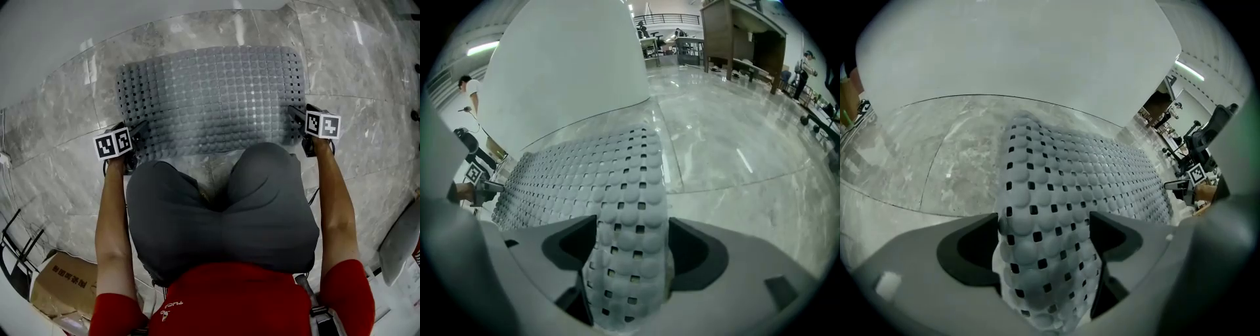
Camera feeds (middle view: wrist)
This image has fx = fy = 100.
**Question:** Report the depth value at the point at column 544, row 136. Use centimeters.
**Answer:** Depth: 46.8 cm.

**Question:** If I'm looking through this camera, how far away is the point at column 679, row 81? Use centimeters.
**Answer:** 46.8 cm or so.

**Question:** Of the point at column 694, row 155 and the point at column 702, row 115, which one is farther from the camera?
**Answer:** The point at column 702, row 115 is further away.

